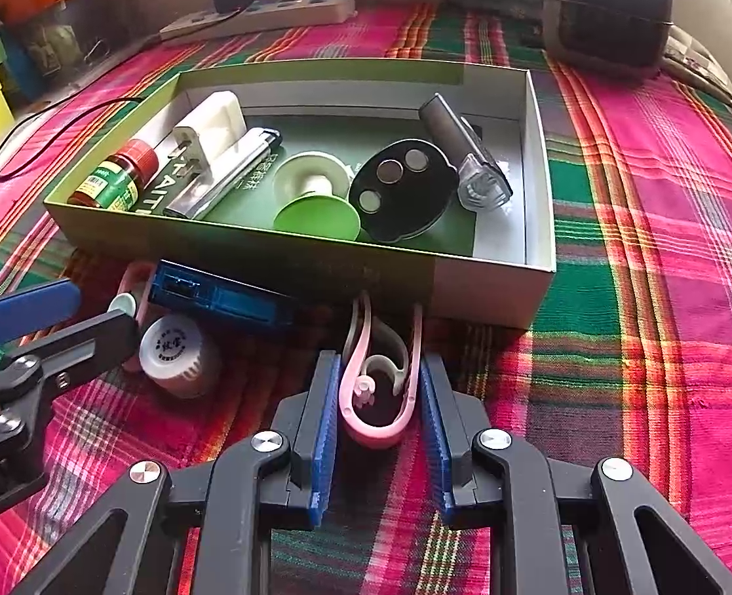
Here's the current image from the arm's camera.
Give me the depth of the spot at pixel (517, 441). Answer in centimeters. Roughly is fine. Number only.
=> 8
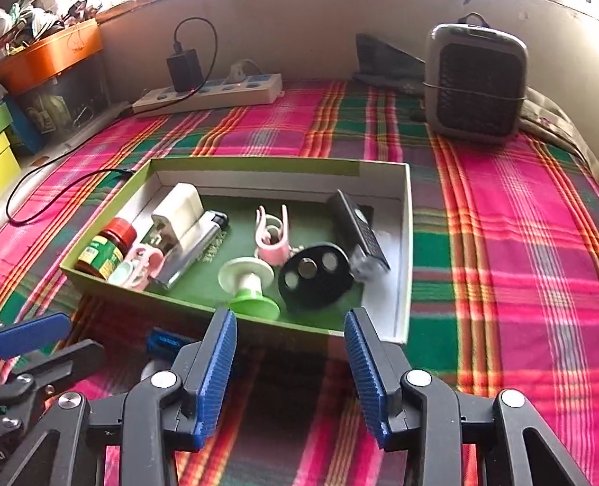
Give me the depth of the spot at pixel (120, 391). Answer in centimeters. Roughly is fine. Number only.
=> 17
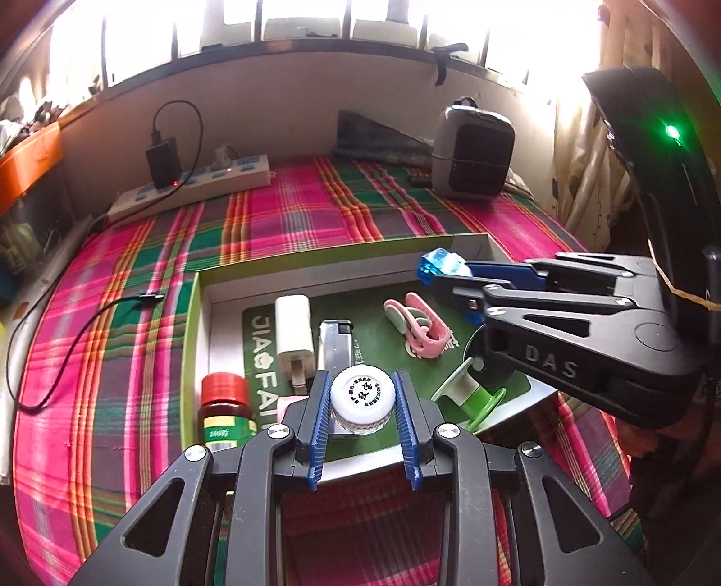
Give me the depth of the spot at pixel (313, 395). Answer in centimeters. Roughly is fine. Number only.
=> 10
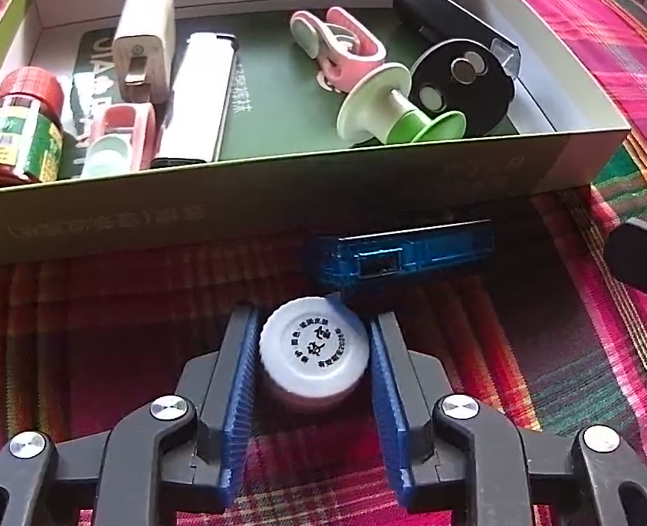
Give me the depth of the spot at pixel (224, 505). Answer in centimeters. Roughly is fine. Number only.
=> 7
